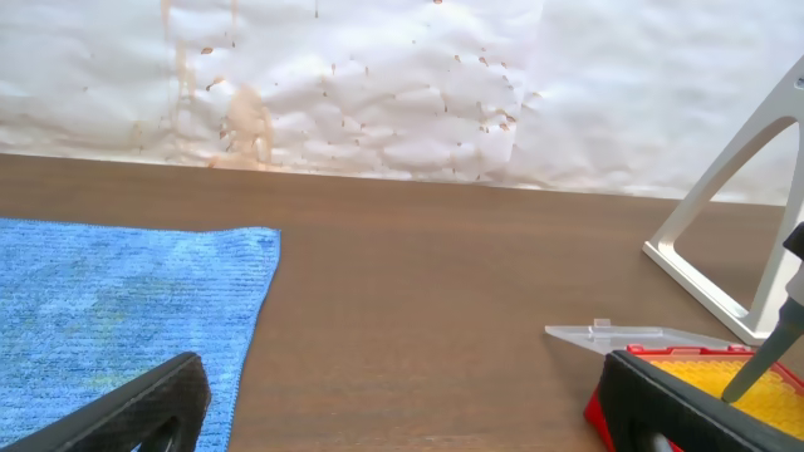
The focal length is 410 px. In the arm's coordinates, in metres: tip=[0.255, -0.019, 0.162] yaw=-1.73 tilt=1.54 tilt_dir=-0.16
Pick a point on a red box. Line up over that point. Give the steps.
Red box: at (705, 377)
Where the gripper would land: below the picture
Offset right in the picture ≈ 0.217 m
Offset up in the picture ≈ 0.134 m
Picture right, in the arm's axes = (cos(yaw), sin(yaw)) = (cos(-1.73), sin(-1.73)) = (-0.159, -0.987)
Picture up, in the arm's axes = (-sin(yaw), cos(yaw)) = (0.987, -0.159)
Move = offset right × picture right + offset up × picture up = 0.217 × (-0.159, -0.987) + 0.134 × (0.987, -0.159) = (0.098, -0.235) m
New position = tip + move = (0.255, -0.019) + (0.098, -0.235) = (0.353, -0.254) m
Distance to move = √(0.098² + (-0.235)²) = 0.255 m
Lined up before the move (within 0.02 m)? 0.255 ≥ 0.02, so no
